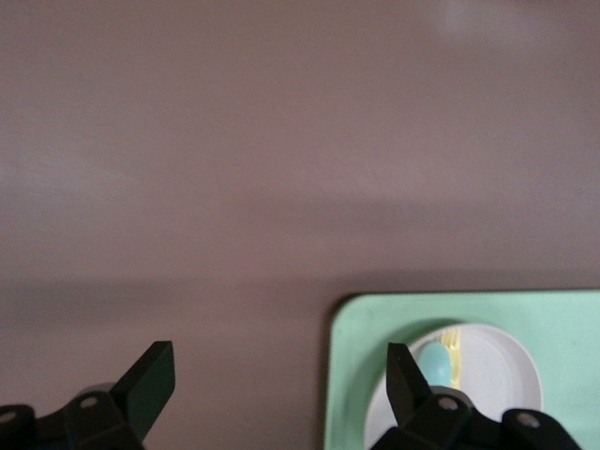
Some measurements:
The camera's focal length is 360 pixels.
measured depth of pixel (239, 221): 0.313 m
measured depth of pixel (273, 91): 0.310 m
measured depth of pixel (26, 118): 0.270 m
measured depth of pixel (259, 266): 0.321 m
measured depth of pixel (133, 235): 0.294 m
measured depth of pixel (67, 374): 0.292 m
